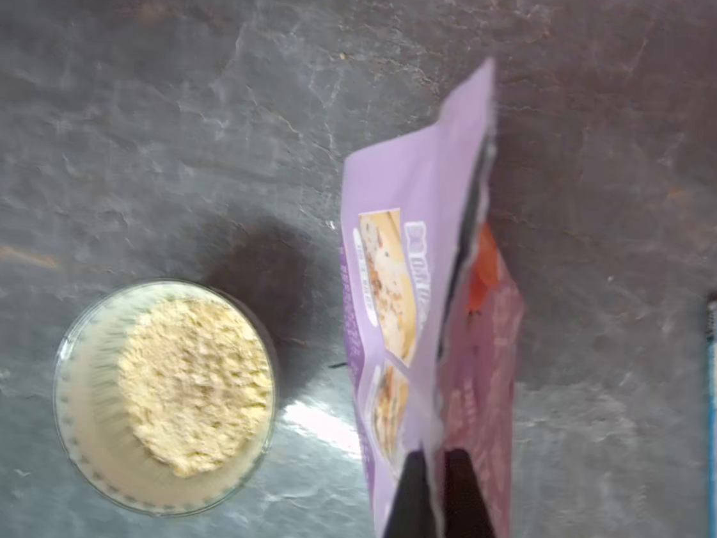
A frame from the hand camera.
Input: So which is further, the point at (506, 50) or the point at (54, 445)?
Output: the point at (54, 445)
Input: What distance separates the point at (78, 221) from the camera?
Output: 31.9 cm
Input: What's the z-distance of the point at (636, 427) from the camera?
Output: 26.7 cm
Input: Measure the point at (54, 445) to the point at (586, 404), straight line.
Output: 35.4 cm
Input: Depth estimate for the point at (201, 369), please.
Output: 26.5 cm
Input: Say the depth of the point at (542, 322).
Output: 27.1 cm
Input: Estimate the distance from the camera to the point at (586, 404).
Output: 27.1 cm
